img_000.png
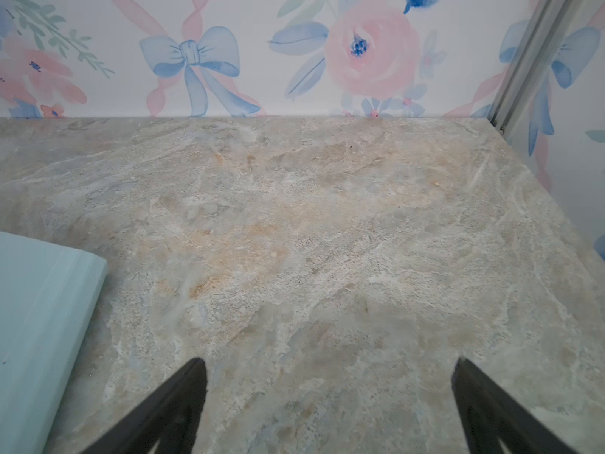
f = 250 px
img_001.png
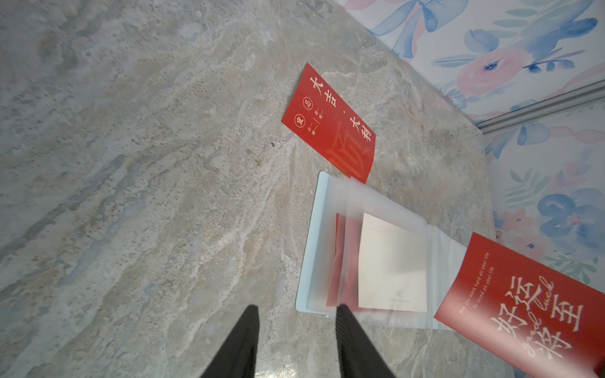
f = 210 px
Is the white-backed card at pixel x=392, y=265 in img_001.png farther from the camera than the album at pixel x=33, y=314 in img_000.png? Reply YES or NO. YES
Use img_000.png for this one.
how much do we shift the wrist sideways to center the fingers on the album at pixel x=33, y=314 left: 21.1 centimeters
